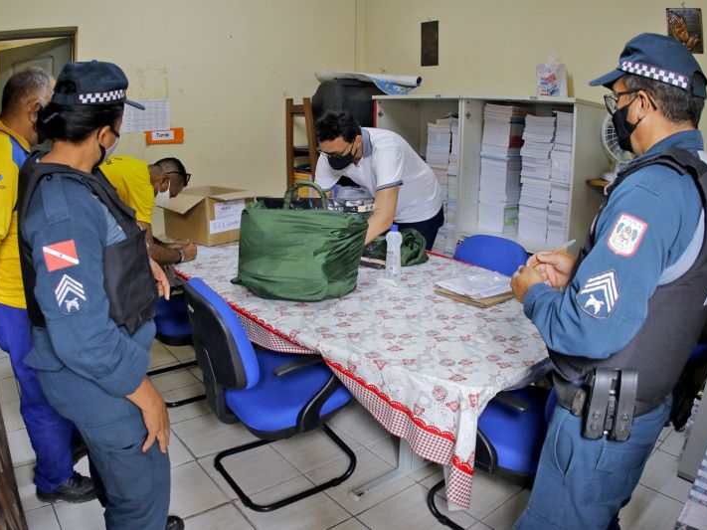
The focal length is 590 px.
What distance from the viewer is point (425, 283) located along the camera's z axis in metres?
2.39

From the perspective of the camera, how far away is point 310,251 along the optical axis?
2036 millimetres

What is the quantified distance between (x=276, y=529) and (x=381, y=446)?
0.64 metres

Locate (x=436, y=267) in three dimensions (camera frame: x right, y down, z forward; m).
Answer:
(0.37, 0.01, 2.62)

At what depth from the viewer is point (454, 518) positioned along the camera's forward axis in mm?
2085

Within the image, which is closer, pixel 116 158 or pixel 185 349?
pixel 116 158

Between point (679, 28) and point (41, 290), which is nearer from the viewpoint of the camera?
point (41, 290)

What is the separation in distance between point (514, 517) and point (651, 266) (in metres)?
1.25

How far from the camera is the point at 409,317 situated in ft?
6.63

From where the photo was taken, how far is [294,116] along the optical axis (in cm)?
432

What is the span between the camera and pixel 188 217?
301 centimetres

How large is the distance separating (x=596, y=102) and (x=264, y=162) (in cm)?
224

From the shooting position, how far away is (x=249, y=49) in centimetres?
406

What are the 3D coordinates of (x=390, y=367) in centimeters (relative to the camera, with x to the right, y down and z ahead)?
(10, 29, 165)

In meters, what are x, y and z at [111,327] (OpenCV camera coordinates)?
(-0.53, 0.14, 1.27)

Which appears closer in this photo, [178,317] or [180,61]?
[178,317]

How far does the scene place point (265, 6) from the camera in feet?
13.4

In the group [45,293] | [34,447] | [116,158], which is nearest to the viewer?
[45,293]

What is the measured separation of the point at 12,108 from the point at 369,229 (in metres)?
1.51

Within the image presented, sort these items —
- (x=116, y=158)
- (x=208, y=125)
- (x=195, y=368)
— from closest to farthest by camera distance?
1. (x=116, y=158)
2. (x=195, y=368)
3. (x=208, y=125)

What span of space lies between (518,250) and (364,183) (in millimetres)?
848

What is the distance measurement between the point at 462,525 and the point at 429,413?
73 cm

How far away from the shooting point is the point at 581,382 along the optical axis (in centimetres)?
137
